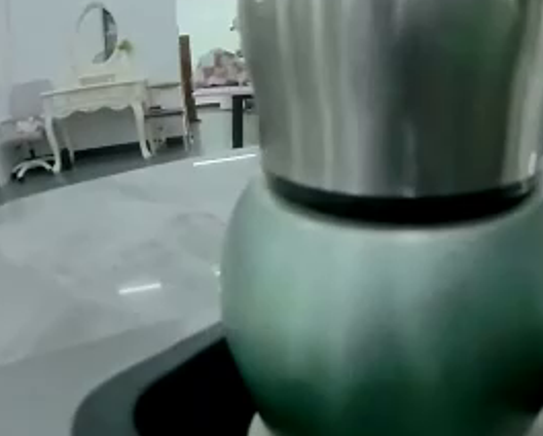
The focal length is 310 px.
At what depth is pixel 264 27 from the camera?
10.2cm

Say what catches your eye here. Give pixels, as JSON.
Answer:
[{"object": "travel cup", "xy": [397, 315]}, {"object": "brushed steel lid", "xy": [397, 50]}]

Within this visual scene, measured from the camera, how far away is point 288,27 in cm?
9.7

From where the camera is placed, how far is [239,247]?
0.122 m

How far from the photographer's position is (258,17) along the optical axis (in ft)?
0.338

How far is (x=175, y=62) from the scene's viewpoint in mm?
3410
